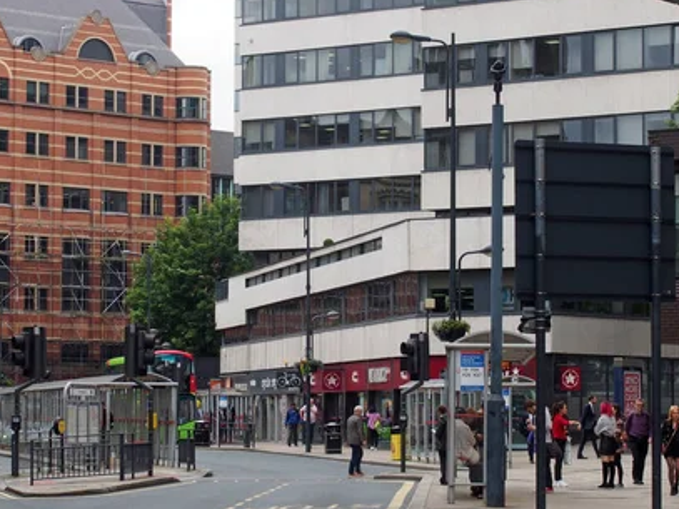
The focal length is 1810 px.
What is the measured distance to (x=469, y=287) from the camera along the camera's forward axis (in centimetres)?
6935

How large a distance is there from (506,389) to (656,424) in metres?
23.3

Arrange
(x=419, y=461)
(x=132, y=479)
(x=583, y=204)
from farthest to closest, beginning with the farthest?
(x=419, y=461) > (x=132, y=479) > (x=583, y=204)

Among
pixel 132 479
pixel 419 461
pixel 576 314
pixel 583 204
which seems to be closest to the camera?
pixel 583 204

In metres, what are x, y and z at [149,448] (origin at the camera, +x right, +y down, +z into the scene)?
(-4.19, 4.27, 39.83)

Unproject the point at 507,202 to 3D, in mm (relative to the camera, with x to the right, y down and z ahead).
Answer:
(6592, -2023, 70946)

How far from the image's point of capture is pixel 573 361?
65656mm

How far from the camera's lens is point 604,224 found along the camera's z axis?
22.1 meters

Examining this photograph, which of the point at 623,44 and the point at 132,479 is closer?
the point at 132,479

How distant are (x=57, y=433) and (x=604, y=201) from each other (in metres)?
26.2

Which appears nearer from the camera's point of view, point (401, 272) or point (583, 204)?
point (583, 204)

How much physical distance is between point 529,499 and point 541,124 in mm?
42028

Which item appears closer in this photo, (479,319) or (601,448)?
(601,448)

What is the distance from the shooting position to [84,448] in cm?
4211

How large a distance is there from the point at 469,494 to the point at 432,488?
298cm

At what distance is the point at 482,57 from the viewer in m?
71.1

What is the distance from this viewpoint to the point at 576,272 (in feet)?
72.7

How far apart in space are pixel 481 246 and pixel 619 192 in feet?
153

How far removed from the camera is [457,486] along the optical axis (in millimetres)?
32880

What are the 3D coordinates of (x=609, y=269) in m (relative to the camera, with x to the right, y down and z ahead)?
(3.29, 0.18, 22.08)

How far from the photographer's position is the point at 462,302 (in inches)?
2730

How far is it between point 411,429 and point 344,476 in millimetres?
10198

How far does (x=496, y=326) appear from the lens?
27671mm
